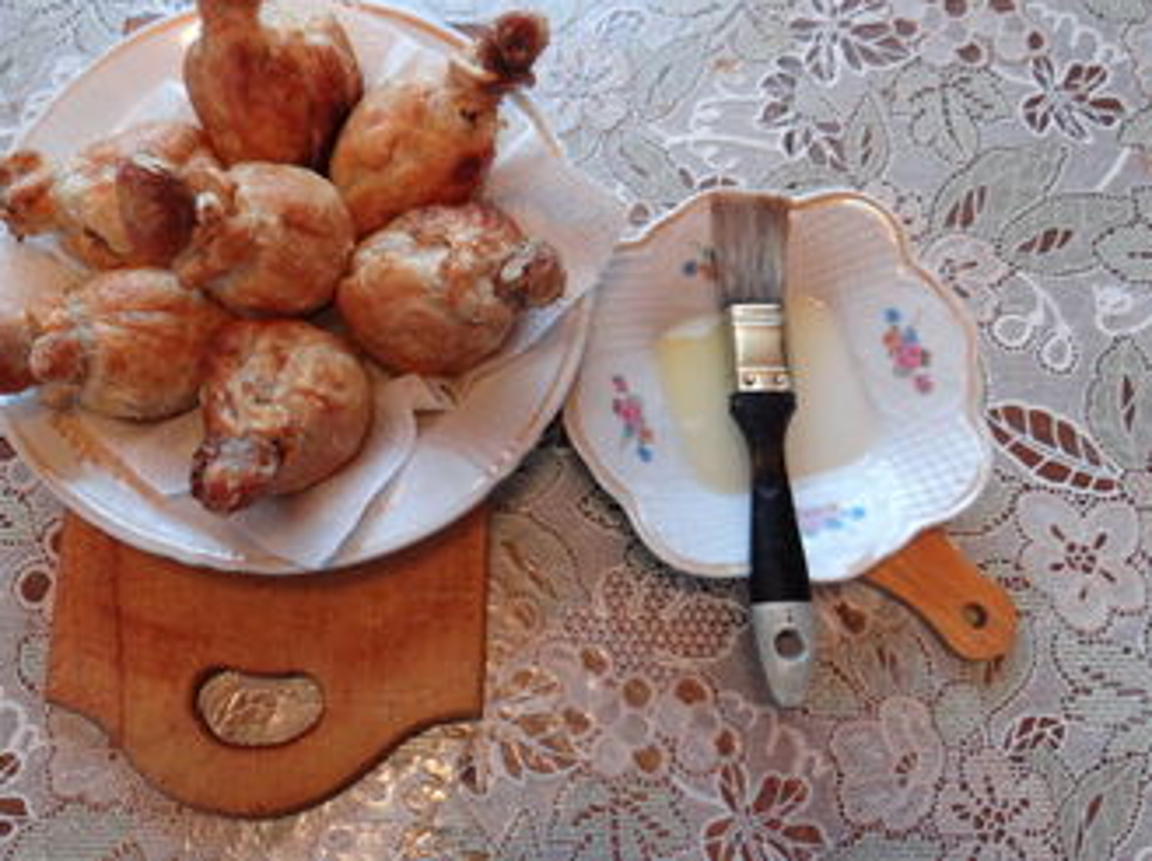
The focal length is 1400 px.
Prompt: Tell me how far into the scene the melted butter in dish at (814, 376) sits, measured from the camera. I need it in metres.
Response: Somewhere near 0.582m.

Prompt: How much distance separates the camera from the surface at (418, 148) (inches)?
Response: Around 20.6in.

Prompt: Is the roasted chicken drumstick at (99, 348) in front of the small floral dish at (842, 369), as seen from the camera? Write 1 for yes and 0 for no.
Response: 1

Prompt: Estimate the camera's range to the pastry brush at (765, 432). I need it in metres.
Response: 0.554m from the camera.

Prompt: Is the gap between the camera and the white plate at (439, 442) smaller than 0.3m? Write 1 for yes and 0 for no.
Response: 0

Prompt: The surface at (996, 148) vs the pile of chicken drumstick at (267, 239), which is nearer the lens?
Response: The nearer one is the pile of chicken drumstick at (267, 239).

